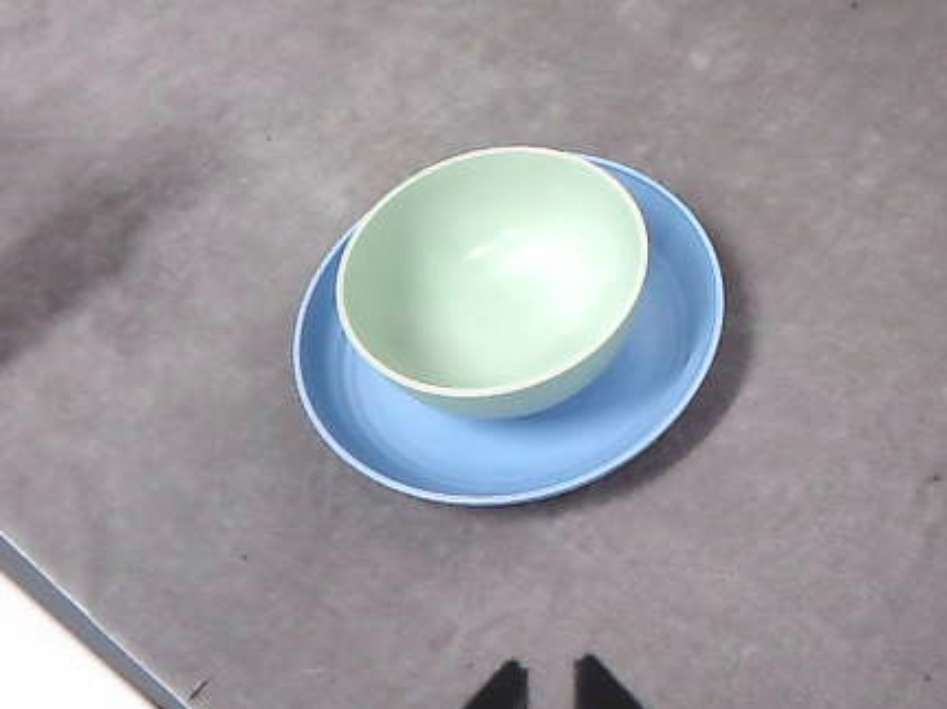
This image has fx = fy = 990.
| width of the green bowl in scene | 13.1 cm |
